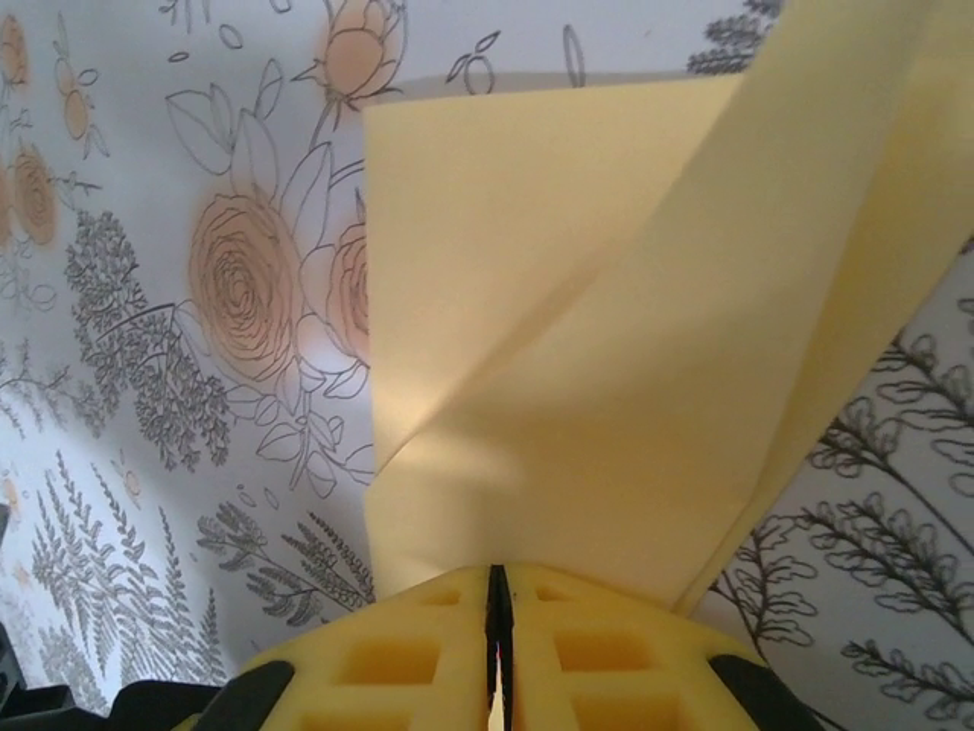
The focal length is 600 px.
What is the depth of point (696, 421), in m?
0.072
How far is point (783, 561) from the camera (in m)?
0.071
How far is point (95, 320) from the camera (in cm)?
16.9
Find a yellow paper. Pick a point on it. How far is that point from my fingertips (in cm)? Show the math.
Where the fingertips would meet: pixel (499, 591), depth ≈ 9.3 cm
Yellow paper: pixel (636, 285), depth ≈ 7.2 cm
Ahead = object depth - fingertip depth = 7.2 - 9.3 = -2.1 cm
Right of the fingertips ≈ 1.6 cm
Down from the fingertips ≈ -4.5 cm
Distance = √(ahead² + right² + down²) = √((-2.1)² + 1.6² + (-4.5)²) = 5.2 cm
